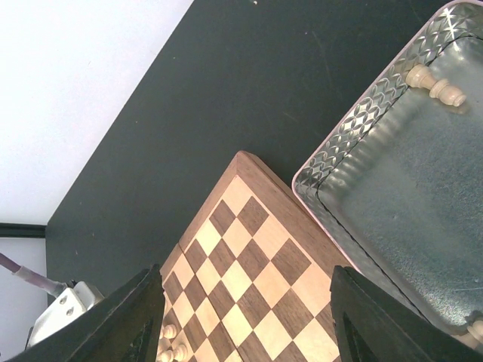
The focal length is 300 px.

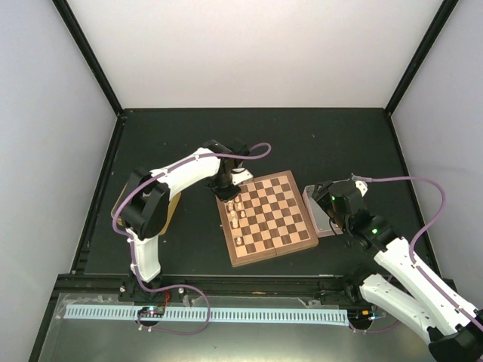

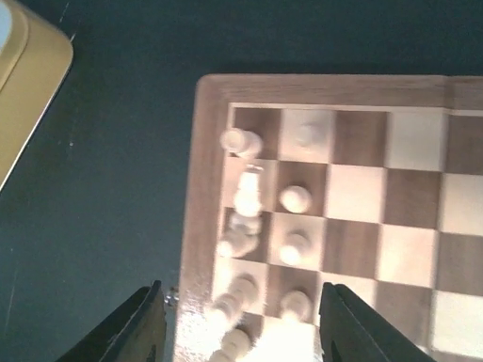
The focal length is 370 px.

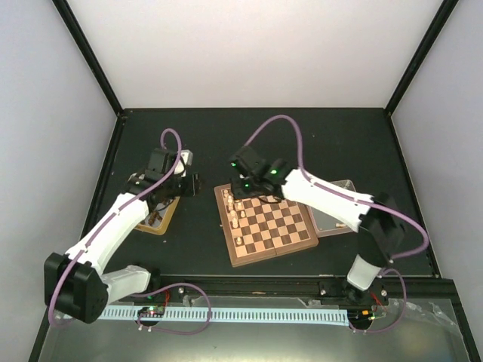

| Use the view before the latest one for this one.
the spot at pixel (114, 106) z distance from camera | 10.9 inches. |
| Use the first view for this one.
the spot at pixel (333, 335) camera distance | 8.8 inches. |
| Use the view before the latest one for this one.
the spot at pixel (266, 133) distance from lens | 8.7 inches. |
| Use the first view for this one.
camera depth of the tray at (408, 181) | 9.0 inches. |
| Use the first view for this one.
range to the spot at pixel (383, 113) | 9.7 inches. |
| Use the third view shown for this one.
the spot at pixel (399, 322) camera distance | 7.8 inches. |
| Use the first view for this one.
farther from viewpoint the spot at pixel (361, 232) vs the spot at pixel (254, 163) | The spot at pixel (254, 163). |
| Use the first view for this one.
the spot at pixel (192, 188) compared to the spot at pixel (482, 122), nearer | The spot at pixel (482, 122). |
